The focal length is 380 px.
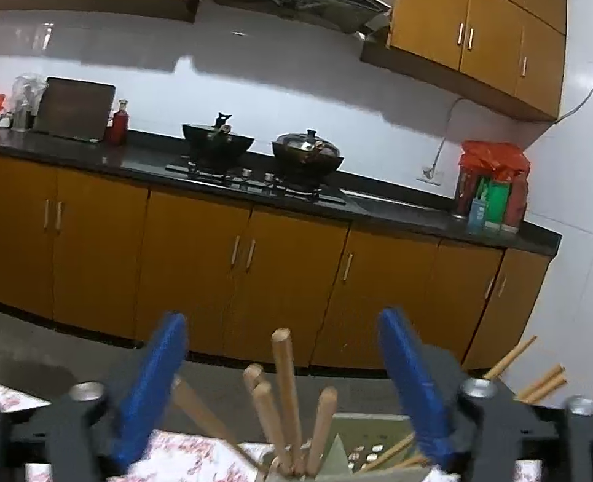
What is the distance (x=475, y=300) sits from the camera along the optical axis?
1648 millimetres

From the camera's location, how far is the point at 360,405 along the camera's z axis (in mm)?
1494

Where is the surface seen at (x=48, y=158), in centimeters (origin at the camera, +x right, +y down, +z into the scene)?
(-93.2, -29.7, 118.5)

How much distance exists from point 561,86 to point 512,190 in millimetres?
695

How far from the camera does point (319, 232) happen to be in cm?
143.3

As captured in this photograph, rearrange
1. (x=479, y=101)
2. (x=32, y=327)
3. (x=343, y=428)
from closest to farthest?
(x=343, y=428)
(x=32, y=327)
(x=479, y=101)

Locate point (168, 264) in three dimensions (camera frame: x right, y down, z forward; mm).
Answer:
(-483, 93, 1376)

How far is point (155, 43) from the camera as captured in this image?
163.4 cm

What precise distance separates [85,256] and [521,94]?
2184mm

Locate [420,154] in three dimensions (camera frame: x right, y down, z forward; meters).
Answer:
(0.694, -0.475, 2.008)

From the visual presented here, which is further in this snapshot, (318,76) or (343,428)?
(318,76)

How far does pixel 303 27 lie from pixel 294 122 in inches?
20.14

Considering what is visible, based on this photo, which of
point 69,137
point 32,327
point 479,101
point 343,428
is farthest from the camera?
point 479,101

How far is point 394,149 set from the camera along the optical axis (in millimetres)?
1977

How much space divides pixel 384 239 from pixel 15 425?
1.48 m

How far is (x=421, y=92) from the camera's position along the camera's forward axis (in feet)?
6.29

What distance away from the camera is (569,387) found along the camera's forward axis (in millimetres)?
1395

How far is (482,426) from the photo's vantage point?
71 millimetres

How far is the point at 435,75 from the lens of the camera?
1720 millimetres

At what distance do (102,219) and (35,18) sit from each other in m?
1.36

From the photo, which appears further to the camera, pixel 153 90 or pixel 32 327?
pixel 153 90

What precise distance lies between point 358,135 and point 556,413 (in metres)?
1.96

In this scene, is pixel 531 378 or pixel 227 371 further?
pixel 531 378
